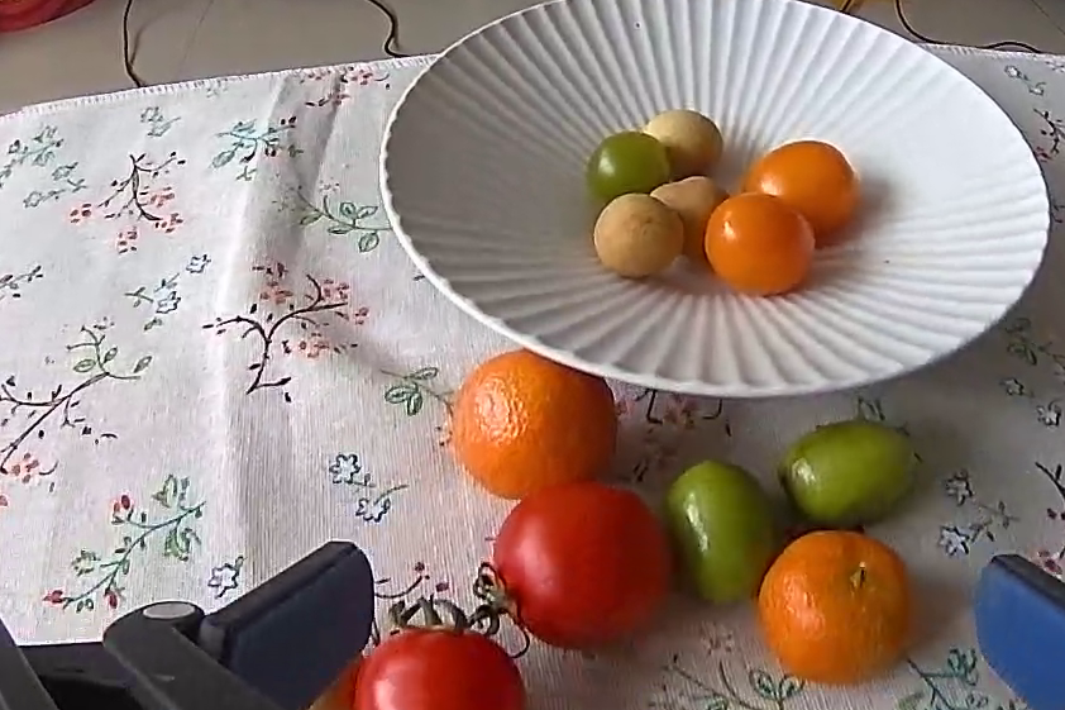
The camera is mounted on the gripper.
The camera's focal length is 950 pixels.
Relative to the mandarin near 834,604, the white ribbed plate near 831,70 in camera depth is farther.
Along the image's vertical axis, the white ribbed plate near 831,70 is displaced from the mandarin near 834,604 in this direction: up.
the way the white ribbed plate near 831,70 has to move sideways to be horizontally centred in the shot: left.
